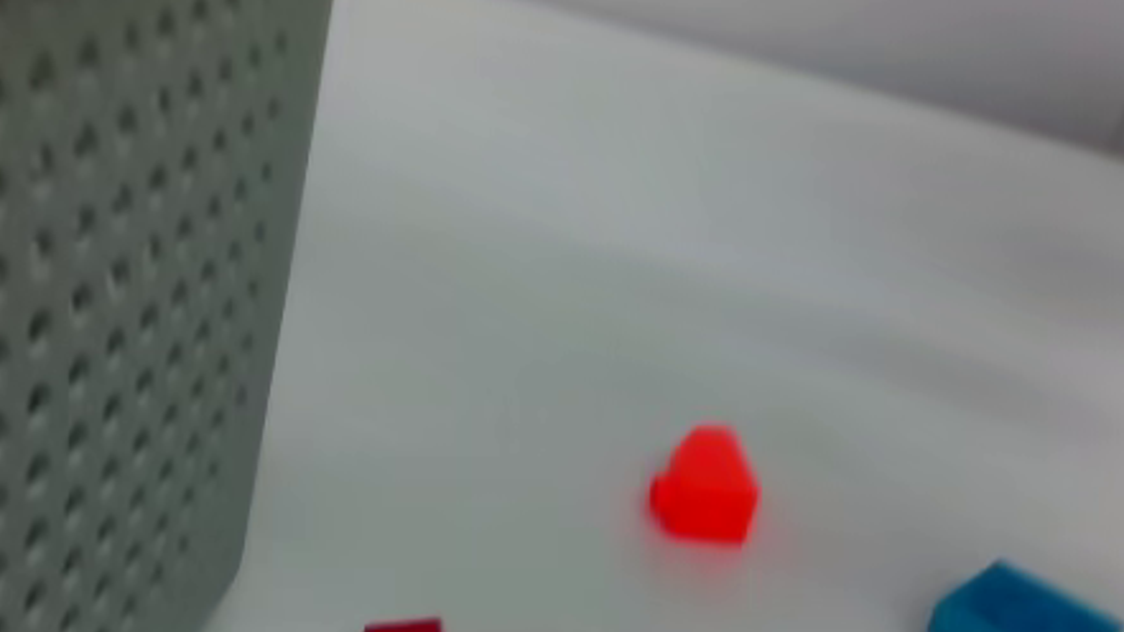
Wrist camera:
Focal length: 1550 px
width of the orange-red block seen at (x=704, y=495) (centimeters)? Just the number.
2.4

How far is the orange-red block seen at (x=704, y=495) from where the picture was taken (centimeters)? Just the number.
37.2

